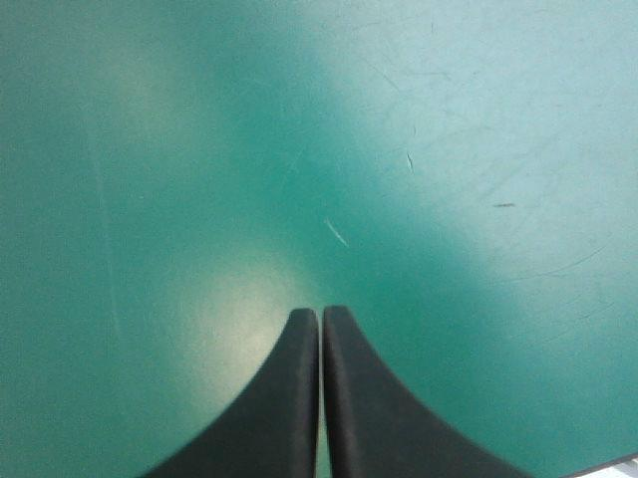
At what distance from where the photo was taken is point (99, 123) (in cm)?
30.6

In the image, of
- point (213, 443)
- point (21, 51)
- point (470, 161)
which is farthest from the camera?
point (21, 51)

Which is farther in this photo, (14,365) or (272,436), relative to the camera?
(14,365)

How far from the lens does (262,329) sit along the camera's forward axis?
0.277 meters

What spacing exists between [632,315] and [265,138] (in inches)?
8.03

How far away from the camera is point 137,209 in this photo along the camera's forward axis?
29.8 cm

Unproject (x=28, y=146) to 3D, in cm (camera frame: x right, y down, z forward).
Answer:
(-18.3, -4.3, 31.8)

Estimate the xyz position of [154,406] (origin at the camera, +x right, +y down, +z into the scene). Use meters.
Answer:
(-0.094, 0.113, 0.291)

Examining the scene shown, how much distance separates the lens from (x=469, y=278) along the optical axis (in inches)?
9.90

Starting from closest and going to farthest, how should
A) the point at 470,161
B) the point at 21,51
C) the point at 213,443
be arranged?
the point at 213,443 → the point at 470,161 → the point at 21,51

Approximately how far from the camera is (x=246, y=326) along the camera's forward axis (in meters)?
0.279

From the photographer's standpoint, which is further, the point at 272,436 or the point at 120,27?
the point at 120,27

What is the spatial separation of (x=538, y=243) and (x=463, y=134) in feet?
0.216

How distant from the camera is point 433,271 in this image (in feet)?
0.839

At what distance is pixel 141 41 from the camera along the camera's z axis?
0.988 ft

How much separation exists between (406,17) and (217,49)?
0.108 metres

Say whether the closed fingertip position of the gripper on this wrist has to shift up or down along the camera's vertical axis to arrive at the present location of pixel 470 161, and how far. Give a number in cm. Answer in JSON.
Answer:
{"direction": "up", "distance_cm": 5.9}

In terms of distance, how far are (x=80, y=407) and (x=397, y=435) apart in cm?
29.5

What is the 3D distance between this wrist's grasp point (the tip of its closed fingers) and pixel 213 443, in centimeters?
5.7

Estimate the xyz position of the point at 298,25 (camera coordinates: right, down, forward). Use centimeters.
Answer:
(-0.9, -10.6, 27.7)

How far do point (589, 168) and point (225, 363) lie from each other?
0.708ft

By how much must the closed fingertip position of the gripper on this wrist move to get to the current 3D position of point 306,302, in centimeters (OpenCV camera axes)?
(-0.6, 1.7, 15.1)

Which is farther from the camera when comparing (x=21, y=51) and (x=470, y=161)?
(x=21, y=51)

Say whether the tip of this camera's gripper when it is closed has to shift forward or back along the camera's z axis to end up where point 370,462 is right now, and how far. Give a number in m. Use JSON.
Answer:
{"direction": "back", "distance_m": 0.060}

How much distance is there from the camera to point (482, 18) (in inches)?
9.97

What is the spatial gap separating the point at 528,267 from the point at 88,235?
253 mm

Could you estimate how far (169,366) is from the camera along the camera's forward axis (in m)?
0.289
